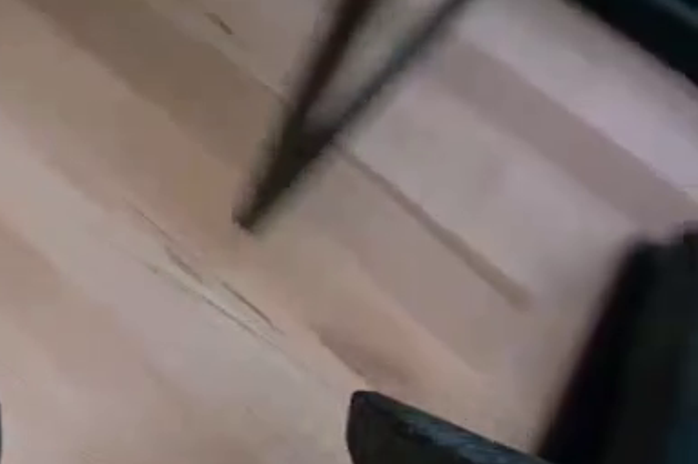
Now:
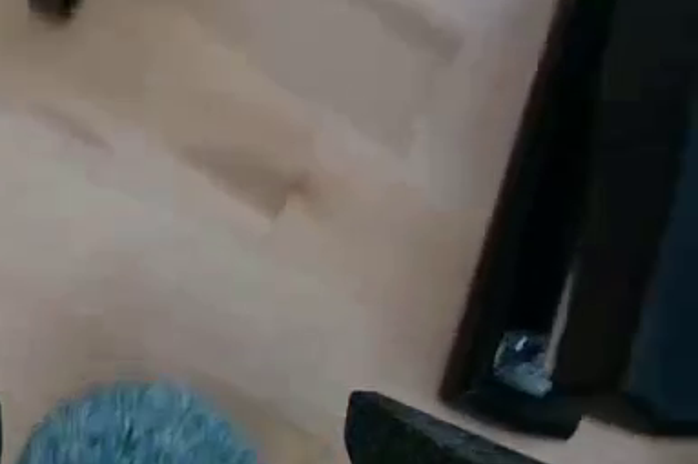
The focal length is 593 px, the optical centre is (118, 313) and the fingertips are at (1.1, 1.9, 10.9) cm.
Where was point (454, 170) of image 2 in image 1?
[512, 386]
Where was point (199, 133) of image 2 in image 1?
[329, 318]
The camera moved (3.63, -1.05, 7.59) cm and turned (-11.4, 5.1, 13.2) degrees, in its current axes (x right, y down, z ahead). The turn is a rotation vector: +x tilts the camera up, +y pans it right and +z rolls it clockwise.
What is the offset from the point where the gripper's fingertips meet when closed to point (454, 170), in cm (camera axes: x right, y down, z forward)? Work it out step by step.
In image 1: (512, 386)
Lens distortion: small, but the shift is too small to rely on once the turn is undone
Depth by eye ≈ 17.7 cm
Right of the camera = (x − centre x) × depth / focal length = (454 − 118) × 17.7 / 593 = 10.0 cm
Down from the camera = (y − centre y) × depth / focal length = (170 − 313) × 17.7 / 593 = -4.3 cm
From the fingertips = (right, down, depth) − fingertips = (10.0, -4.3, 17.7) − (1.1, 1.9, 10.9) = (8.9, -6.2, 6.8) cm
Would the fingertips close on that exact spot? no
